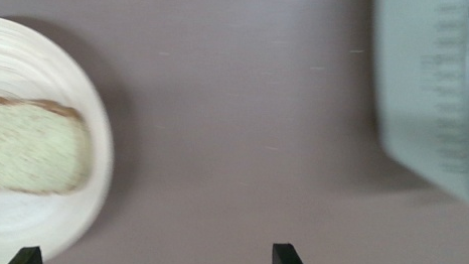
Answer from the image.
Operator: To wedge a folded napkin into the gap between the bread at 25,142 and the toaster at 443,99, which side of the bread at 25,142 should it go against, from the camera's view: right or left?
Robot: right
Operator: Copying the photo's arrangement of the bread at 25,142 and the toaster at 443,99 onto a shelf, which side would the toaster at 443,99 occupy, right or left?
Robot: right
Operator: If a ripple spread out evenly in all directions from the camera, which object would it pass first, the bread at 25,142 or the toaster at 443,99?
Robot: the toaster
Operator: Adding atmospheric haze in post, where far objects fade toward gray, which of the bread at 25,142 or the toaster at 443,99 would fade more toward gray?
Robot: the bread
